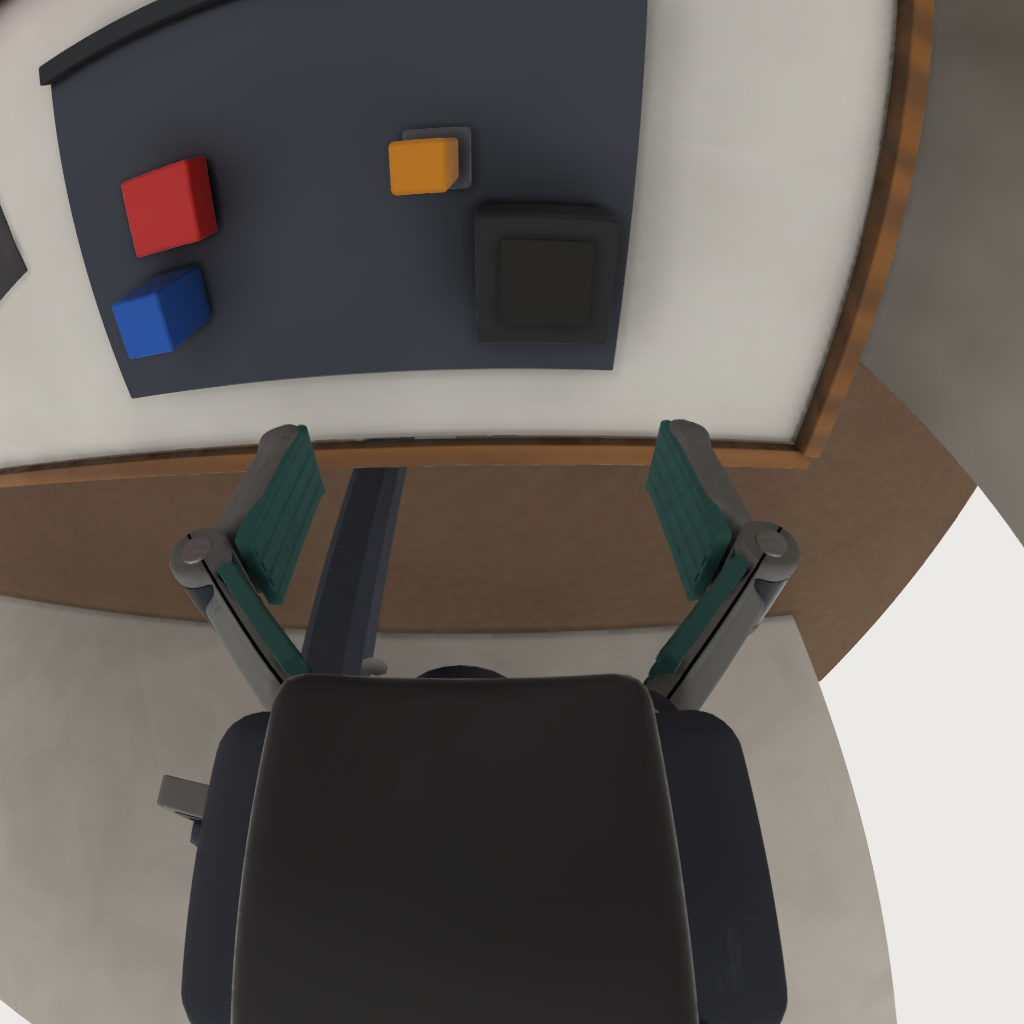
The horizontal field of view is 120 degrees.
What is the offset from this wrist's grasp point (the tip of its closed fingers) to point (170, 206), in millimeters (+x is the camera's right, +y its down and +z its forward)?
(-167, -140, 38)

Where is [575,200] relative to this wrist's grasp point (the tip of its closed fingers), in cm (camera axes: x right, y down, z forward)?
(4.1, -14.7, 8.5)

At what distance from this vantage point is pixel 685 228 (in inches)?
10.40

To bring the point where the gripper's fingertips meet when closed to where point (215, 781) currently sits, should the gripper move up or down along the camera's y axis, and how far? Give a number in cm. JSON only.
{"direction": "down", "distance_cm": 5.0}

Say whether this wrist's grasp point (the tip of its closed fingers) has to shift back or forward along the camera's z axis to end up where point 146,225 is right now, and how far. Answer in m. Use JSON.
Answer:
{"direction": "forward", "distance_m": 0.041}

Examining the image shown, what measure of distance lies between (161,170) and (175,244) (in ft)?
0.14

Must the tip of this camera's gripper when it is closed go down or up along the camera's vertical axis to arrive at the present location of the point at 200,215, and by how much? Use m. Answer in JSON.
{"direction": "up", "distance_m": 0.136}

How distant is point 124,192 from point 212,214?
5.5 centimetres

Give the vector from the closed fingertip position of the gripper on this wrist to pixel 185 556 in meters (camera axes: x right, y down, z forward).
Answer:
(-0.061, 0.026, -0.048)

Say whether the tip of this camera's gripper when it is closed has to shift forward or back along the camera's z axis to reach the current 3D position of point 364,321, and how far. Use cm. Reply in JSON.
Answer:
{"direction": "forward", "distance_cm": 13.0}

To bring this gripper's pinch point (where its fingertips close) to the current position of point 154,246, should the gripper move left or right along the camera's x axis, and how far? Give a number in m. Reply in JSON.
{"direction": "left", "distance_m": 0.183}

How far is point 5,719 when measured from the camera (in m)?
1.30

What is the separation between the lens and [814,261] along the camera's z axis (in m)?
0.27

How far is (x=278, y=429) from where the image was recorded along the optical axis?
0.398 ft

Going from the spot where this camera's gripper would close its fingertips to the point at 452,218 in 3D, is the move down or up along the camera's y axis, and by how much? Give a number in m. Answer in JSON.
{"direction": "up", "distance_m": 0.138}

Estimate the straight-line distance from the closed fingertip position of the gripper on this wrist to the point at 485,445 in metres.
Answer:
0.24

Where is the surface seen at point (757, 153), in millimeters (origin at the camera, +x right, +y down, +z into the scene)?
(155, -226, 223)

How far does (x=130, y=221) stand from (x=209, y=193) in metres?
0.05

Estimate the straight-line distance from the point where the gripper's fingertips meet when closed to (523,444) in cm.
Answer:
23.9

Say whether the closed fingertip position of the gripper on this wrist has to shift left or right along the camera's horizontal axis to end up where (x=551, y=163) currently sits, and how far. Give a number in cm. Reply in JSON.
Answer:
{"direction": "right", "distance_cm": 2.8}
